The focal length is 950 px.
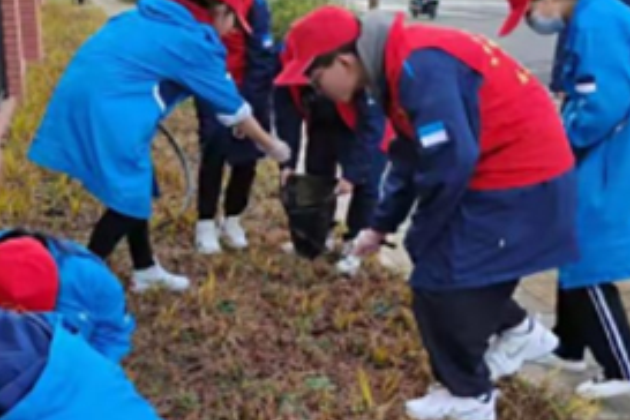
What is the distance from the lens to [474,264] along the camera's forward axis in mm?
3117

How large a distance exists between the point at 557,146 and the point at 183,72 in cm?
166

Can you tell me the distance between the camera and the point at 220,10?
449 cm

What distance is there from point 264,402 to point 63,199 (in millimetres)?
2986

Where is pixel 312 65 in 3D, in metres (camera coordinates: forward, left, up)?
(2.97, 0.01, 0.43)

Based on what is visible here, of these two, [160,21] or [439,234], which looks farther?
[160,21]

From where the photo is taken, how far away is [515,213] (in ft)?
10.2

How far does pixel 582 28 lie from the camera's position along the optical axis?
11.3ft

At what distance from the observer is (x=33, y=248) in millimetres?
2285

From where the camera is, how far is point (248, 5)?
198 inches

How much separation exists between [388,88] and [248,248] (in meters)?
2.51

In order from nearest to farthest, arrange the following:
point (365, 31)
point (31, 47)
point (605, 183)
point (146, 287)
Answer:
point (365, 31)
point (605, 183)
point (146, 287)
point (31, 47)

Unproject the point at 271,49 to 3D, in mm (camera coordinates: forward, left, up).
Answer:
(5358, 252, 877)

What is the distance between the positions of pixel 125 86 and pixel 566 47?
5.65 ft

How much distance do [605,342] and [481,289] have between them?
2.87 feet

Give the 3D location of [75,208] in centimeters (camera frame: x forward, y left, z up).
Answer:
(572, 147, 1)

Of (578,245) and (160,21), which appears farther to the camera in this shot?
(160,21)

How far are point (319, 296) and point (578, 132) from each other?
5.04 ft

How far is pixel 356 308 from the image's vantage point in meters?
4.53

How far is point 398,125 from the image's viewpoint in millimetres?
3084

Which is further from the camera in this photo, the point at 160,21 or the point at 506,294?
the point at 160,21

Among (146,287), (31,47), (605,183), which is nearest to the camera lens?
(605,183)

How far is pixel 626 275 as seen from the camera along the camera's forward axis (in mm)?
3619
